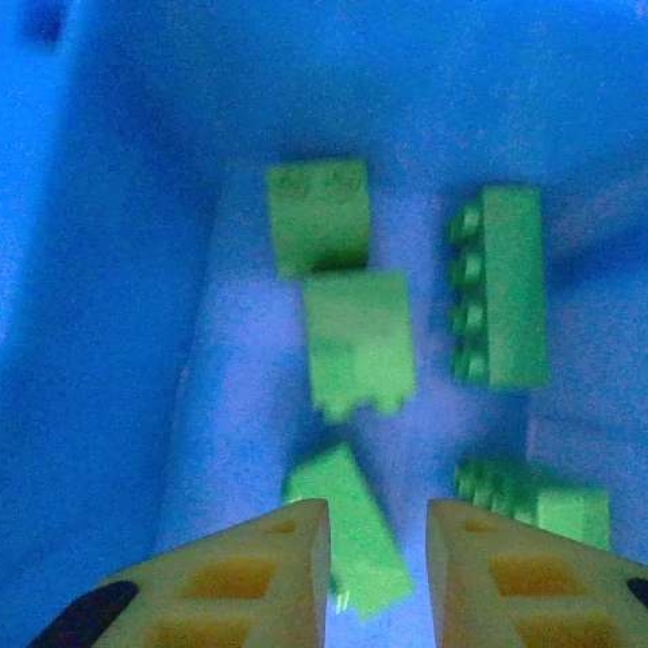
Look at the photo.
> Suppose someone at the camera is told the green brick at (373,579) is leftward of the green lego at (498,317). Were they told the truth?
yes
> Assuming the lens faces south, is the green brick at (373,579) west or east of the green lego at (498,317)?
east
